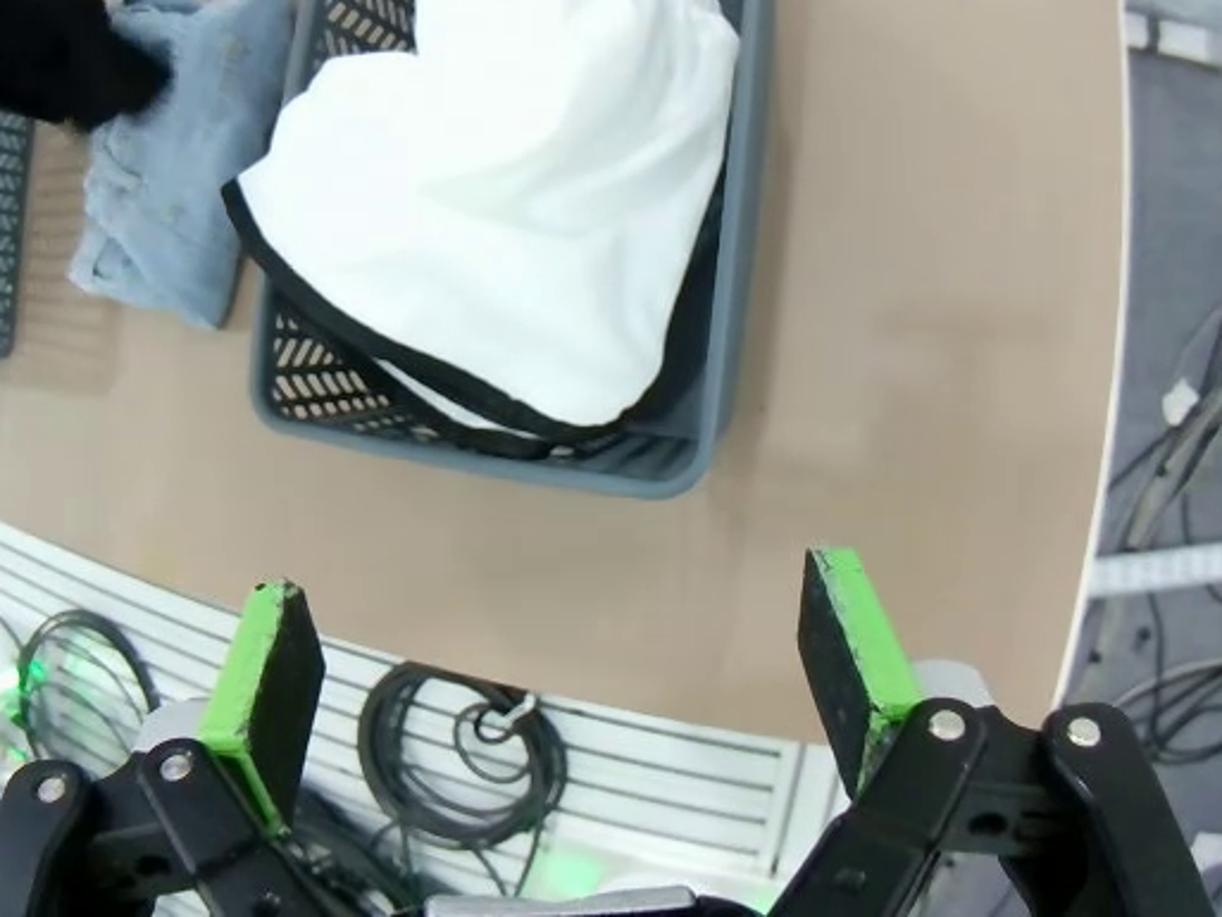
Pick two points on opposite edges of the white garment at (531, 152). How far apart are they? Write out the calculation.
Physical size ≈ 16.5 cm
Endpoints: (380, 53), (689, 255)
Size in pixels = sqrt((689 - 380)^2 + (255 - 53)^2) = 369 px
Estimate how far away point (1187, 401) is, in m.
1.14
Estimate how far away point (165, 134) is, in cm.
51.3
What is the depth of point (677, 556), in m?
0.46
